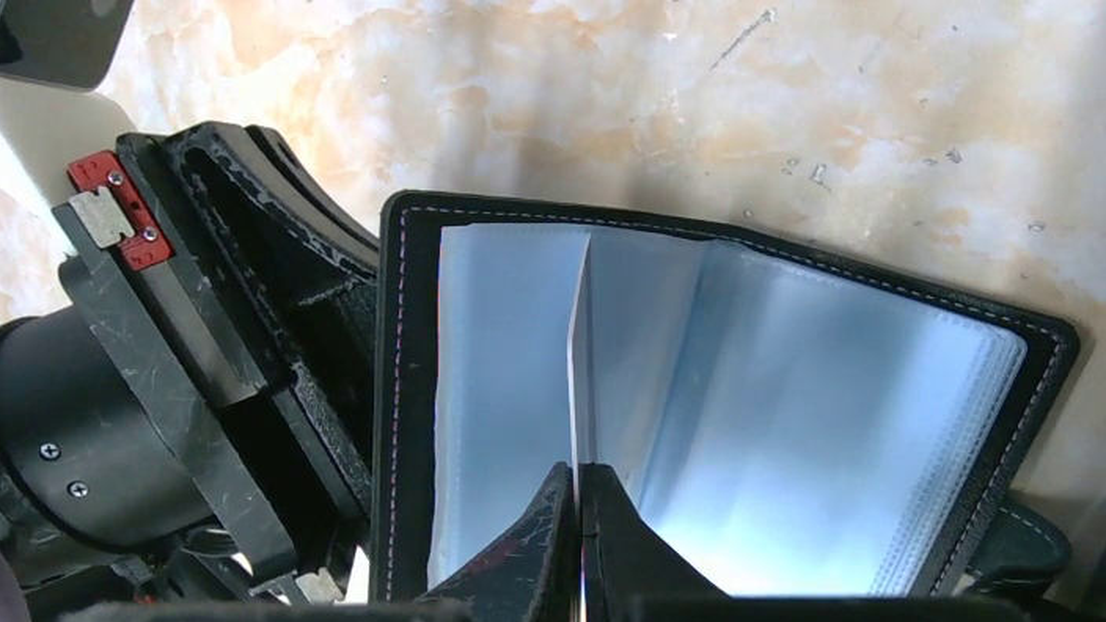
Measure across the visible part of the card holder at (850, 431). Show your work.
Real size: about 13.7 cm
Edge pixels: (379, 394), (1042, 418)
Apparent size = sqrt((1042 - 379)^2 + (418 - 394)^2) = 663 px
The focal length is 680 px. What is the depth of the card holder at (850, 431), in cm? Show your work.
Depth = focal length * real size / apparent size = 680 * 13.7 / 663 = 14.1 cm
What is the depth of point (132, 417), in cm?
13.4
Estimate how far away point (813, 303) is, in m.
0.155
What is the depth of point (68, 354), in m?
0.134
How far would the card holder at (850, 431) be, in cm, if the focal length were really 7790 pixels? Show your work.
Depth = focal length * real size / apparent size = 7790 * 13.7 / 663 = 161.0 cm
